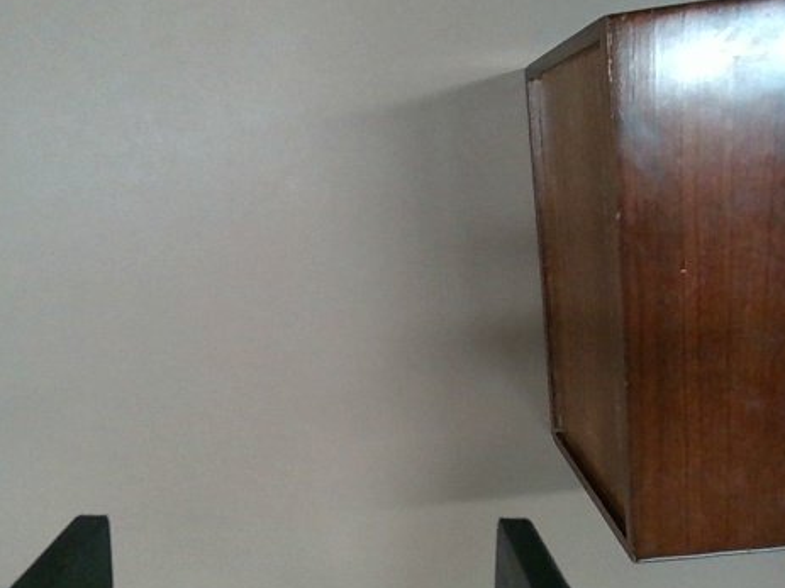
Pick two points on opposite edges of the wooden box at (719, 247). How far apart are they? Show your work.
Real size ~ 33.7 cm
Opposite edges: (701, 4), (742, 548)
Apparent size = sqrt((742 - 701)**2 + (548 - 4)**2) = 546 px
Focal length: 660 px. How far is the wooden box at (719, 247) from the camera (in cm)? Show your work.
Depth = focal length * real size / apparent size = 660 * 33.7 / 546 = 40.7 cm
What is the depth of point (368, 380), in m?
0.633
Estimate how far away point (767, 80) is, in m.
0.366
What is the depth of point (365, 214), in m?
0.602
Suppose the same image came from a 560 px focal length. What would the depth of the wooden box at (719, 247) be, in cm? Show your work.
Depth = focal length * real size / apparent size = 560 * 33.7 / 546 = 34.6 cm
